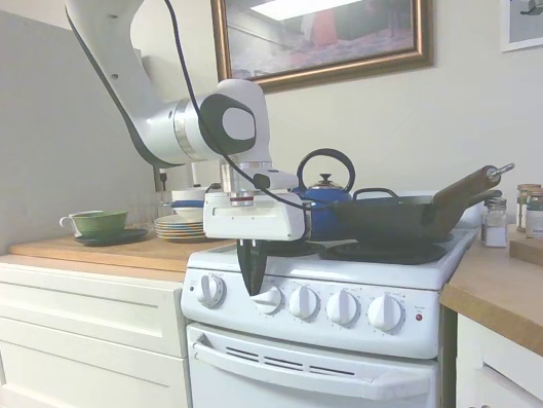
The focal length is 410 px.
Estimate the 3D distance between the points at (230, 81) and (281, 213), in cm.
21.8
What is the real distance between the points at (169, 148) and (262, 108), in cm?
16.0
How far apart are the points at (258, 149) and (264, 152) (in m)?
0.014
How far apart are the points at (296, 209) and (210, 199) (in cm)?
17.1
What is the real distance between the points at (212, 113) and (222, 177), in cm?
13.1
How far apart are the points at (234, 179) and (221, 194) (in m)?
0.081
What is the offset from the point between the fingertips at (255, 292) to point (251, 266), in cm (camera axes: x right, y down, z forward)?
-0.3, -4.6, -1.7
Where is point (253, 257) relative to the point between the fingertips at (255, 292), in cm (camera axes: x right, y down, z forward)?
0.0, -6.1, -2.0
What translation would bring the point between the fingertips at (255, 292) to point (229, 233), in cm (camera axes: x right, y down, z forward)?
-4.3, -10.0, -0.6
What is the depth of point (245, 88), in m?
0.628
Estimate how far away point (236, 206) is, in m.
0.679
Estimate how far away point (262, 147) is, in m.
0.652
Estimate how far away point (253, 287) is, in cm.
68.4
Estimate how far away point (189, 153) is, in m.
0.578
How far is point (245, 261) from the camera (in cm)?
68.7
